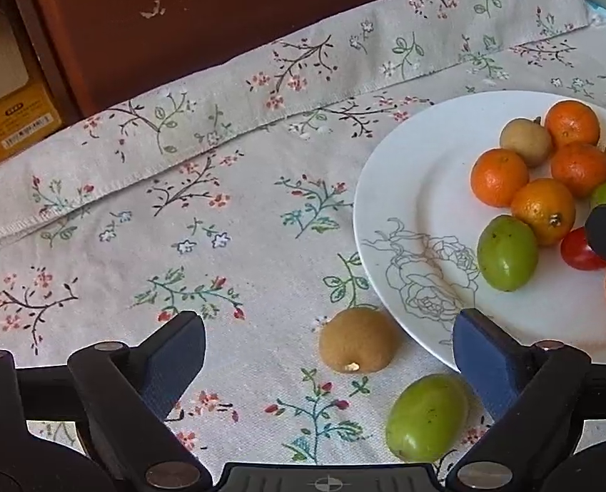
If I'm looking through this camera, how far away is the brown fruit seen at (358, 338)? That's 205 millimeters.
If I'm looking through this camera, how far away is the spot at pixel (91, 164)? That's 290 millimeters.
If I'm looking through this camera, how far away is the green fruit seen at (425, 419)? That's 179 millimeters.
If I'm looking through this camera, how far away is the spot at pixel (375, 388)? That's 214 millimeters.
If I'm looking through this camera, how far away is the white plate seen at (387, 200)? That's 260 millimeters.
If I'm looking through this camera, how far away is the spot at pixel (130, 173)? That's 296 millimeters.
